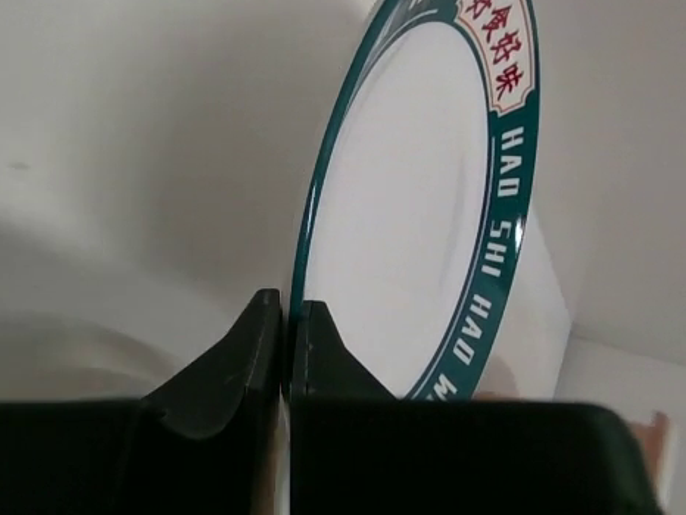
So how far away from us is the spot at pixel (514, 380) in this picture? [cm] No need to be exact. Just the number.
70
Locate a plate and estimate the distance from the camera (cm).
(411, 209), 23 cm
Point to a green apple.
No green apple in this image
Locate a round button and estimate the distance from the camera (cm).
Round button not found
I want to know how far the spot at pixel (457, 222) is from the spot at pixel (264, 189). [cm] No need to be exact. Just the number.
9
